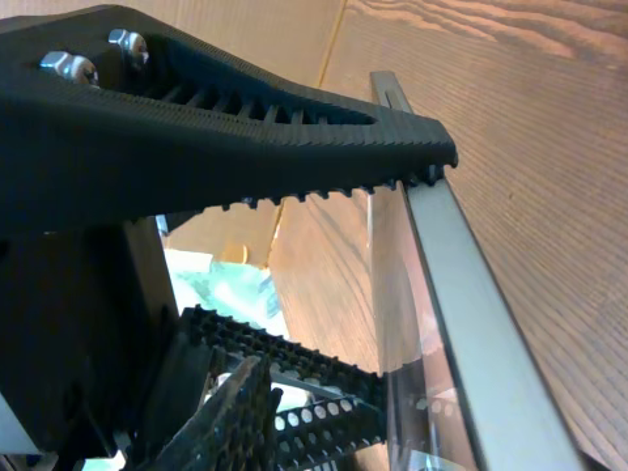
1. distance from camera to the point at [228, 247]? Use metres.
~0.791m.
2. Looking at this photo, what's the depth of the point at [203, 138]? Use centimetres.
~5.7cm.
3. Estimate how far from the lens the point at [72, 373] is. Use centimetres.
~9.1cm.
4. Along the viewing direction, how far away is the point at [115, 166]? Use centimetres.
~5.5cm.
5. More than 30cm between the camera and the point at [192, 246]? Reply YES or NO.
YES.
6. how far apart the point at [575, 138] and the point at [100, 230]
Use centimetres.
~24.1cm.
